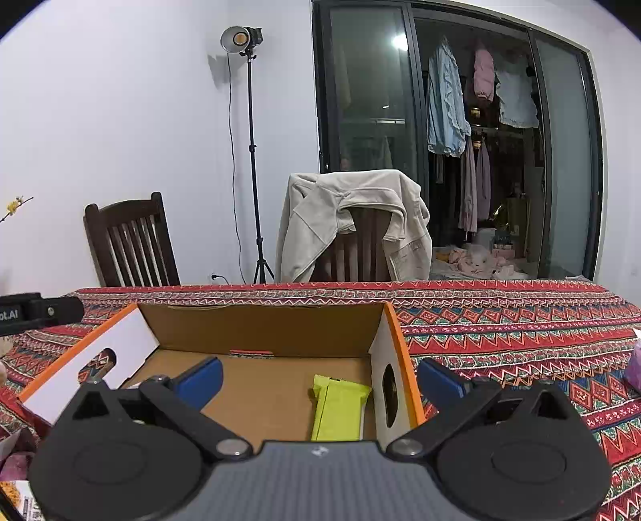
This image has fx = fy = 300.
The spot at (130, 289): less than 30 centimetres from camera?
No.
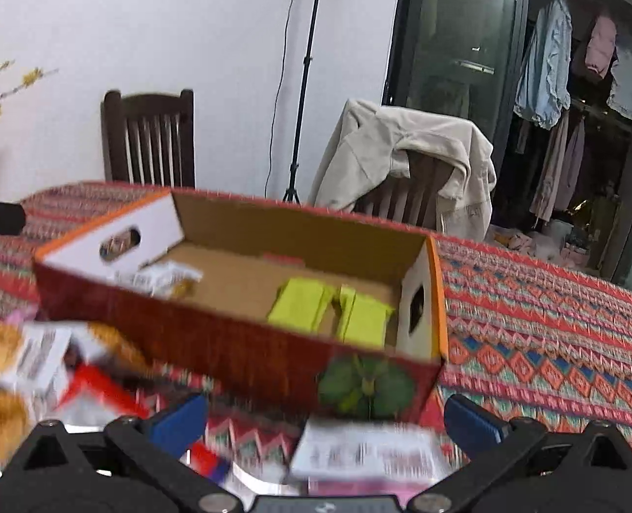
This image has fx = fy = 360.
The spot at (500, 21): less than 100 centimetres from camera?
No.
